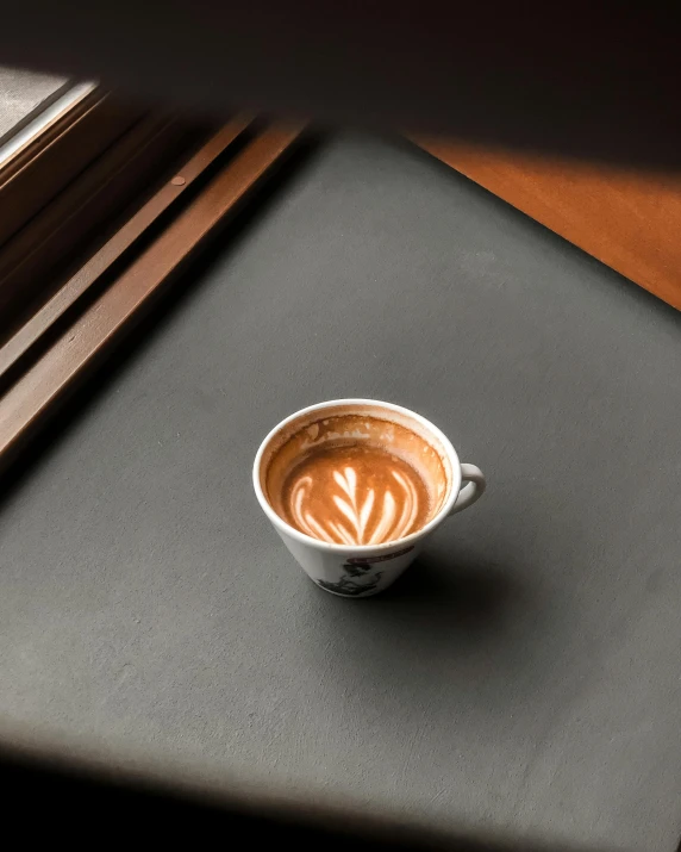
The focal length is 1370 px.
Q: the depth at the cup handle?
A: Roughly 24.2 in from the viewpoint.
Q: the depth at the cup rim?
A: Roughly 22.3 in from the viewpoint.
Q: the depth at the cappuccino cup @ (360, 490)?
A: Roughly 24.1 in from the viewpoint.
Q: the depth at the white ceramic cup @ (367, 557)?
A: Roughly 22.4 in from the viewpoint.
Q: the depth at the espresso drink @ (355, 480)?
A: Roughly 24.2 in from the viewpoint.
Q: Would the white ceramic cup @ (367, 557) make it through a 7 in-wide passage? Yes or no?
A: Yes
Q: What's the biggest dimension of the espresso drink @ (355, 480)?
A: I make the espresso drink @ (355, 480) about 3.1 in.
